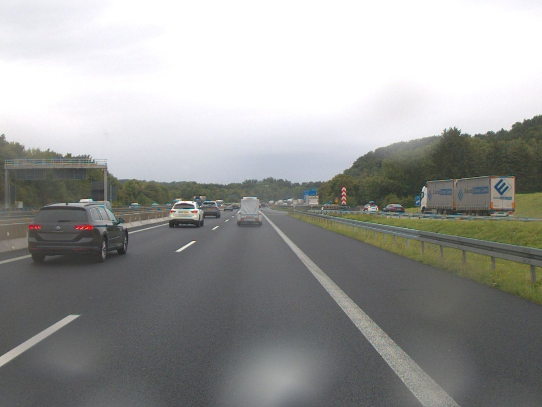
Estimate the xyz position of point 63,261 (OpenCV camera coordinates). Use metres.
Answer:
(-4.71, 1.26, 14.75)

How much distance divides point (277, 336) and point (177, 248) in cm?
1454

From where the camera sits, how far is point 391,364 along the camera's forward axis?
6269mm

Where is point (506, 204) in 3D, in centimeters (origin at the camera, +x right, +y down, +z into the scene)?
(2252, 9, 6200)

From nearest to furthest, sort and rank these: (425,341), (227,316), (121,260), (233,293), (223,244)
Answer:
(425,341) → (227,316) → (233,293) → (121,260) → (223,244)

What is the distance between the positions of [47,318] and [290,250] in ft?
44.4

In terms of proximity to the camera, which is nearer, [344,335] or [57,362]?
[57,362]

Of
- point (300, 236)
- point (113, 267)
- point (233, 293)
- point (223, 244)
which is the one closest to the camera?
point (233, 293)

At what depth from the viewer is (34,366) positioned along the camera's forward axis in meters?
6.16

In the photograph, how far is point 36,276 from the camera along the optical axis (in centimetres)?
1415

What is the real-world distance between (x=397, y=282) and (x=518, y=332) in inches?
202

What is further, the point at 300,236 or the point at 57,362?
the point at 300,236

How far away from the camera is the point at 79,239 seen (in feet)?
49.8

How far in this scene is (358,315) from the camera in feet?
29.8

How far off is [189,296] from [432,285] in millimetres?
4789

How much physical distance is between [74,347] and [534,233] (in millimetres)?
18206

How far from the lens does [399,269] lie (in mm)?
15795

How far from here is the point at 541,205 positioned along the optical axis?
73.1 m

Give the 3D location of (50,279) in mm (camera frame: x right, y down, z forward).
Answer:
(-4484, 1463, 13196)

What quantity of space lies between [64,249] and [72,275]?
61 cm

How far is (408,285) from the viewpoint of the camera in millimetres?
12680

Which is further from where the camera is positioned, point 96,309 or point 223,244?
point 223,244

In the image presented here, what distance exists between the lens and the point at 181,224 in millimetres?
40937
